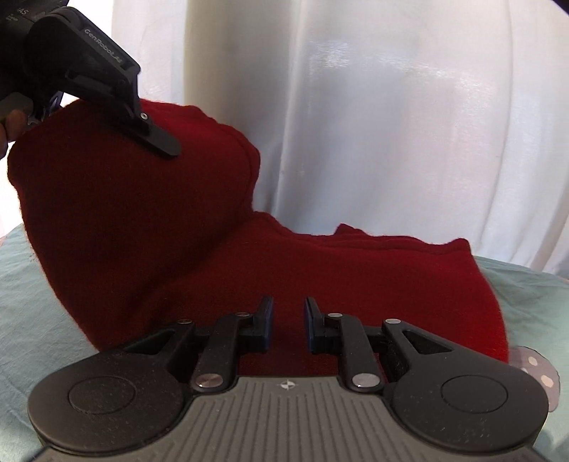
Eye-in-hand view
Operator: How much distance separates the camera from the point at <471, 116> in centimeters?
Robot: 27.1
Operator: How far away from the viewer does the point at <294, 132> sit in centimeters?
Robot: 34.8
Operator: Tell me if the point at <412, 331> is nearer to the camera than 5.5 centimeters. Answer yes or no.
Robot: No
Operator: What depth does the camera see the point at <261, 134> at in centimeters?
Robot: 36.8
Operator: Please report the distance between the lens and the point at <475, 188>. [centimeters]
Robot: 32.7
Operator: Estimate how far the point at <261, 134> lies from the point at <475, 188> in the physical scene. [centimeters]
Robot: 33.8
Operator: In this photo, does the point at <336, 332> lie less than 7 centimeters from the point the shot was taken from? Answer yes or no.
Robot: No
